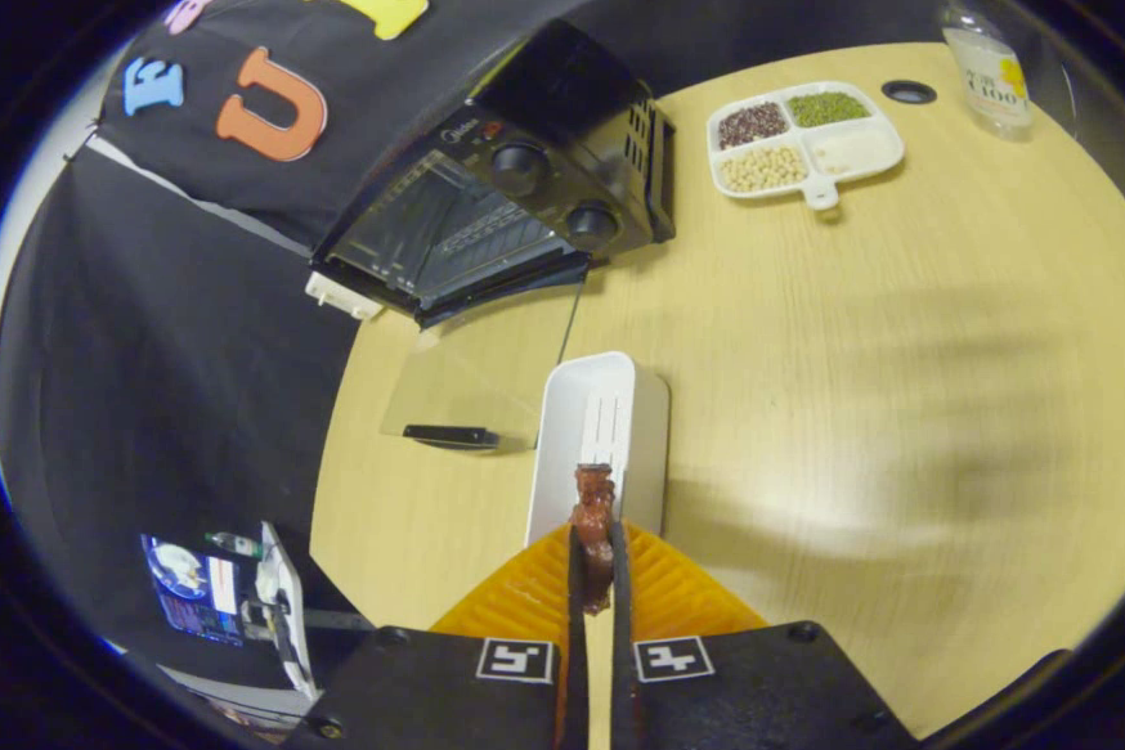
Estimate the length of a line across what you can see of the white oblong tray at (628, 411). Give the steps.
Actual size: about 8.1 cm
Opposite edges: (535, 446), (666, 453)
Apparent size = sqrt((666 - 535)^2 + (453 - 446)^2) = 131 px
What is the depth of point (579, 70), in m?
0.258
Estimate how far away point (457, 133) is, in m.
0.205
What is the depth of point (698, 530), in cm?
21.8
